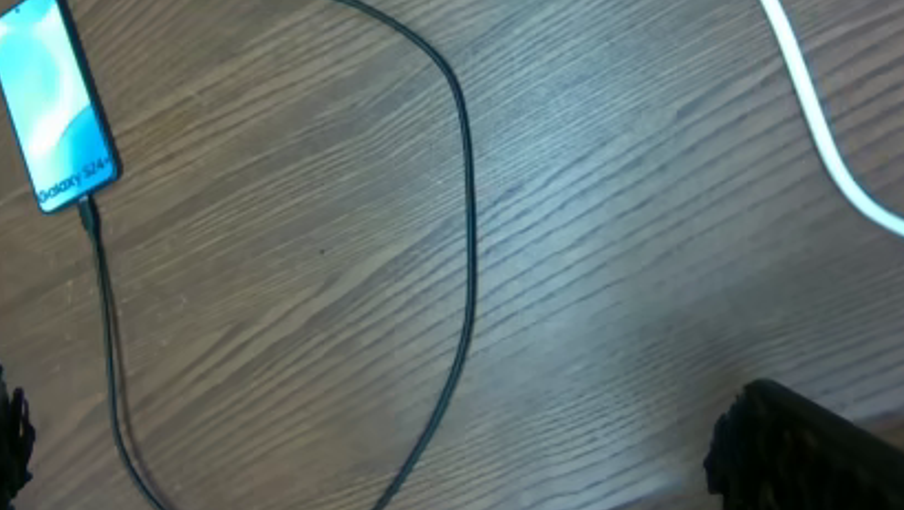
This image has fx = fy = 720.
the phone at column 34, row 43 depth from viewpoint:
0.529 meters
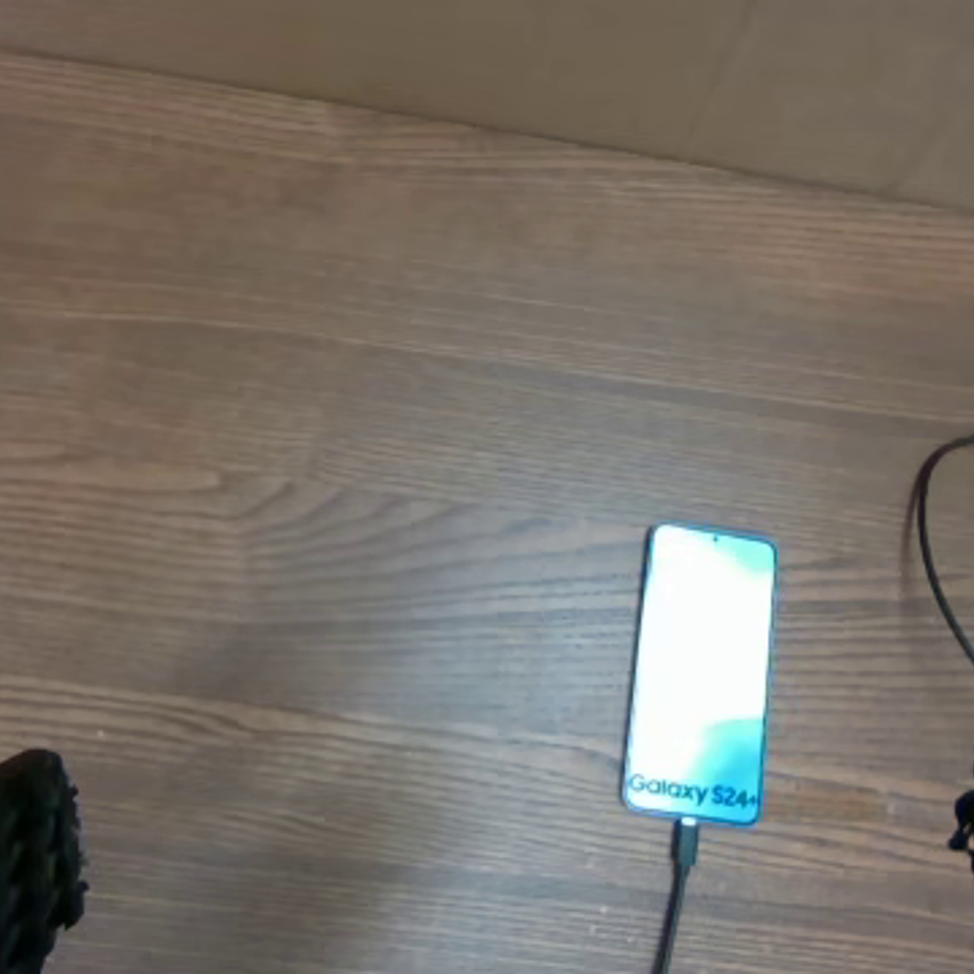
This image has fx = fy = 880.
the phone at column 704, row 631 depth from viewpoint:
0.492 meters
